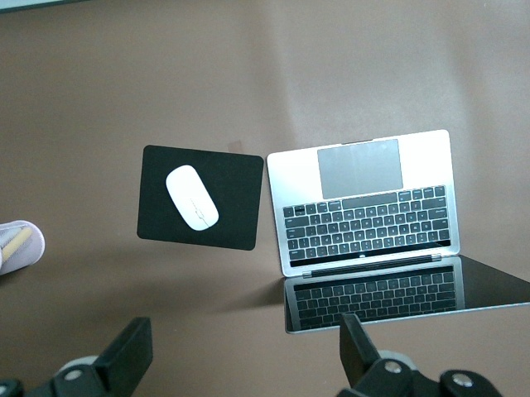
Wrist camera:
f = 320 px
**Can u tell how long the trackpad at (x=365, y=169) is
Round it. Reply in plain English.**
The length of the trackpad at (x=365, y=169) is about 5in.

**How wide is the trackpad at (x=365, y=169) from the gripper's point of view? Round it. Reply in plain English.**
The width across the trackpad at (x=365, y=169) works out to 3in.

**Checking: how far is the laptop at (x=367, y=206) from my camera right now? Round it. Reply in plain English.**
The distance between the lens and the laptop at (x=367, y=206) is 21in.

